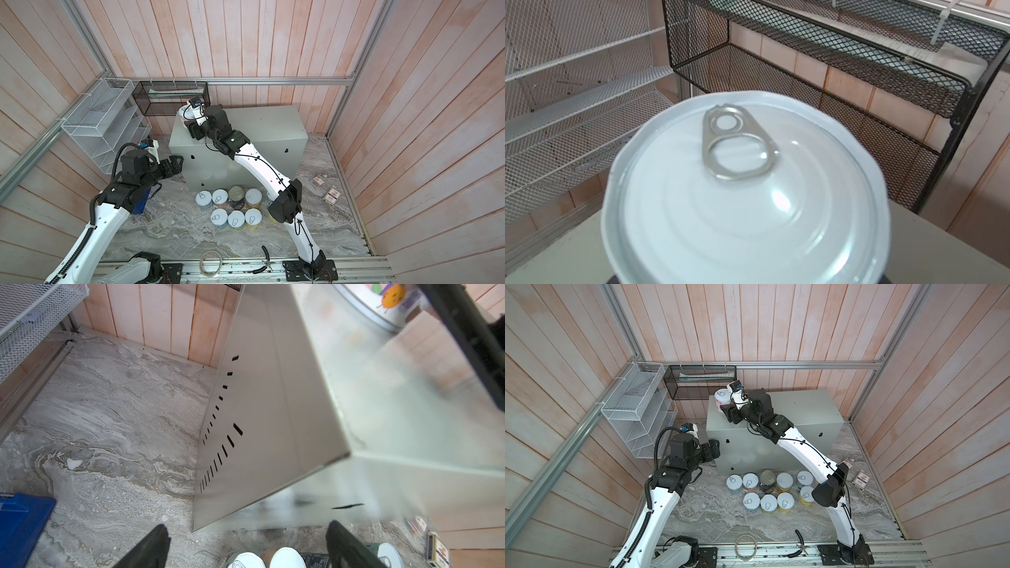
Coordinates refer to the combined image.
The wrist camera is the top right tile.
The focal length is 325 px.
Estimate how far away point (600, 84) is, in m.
0.53
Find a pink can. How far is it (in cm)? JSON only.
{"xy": [746, 204], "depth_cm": 8.7}
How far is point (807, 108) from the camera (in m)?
0.12
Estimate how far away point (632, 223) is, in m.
0.08
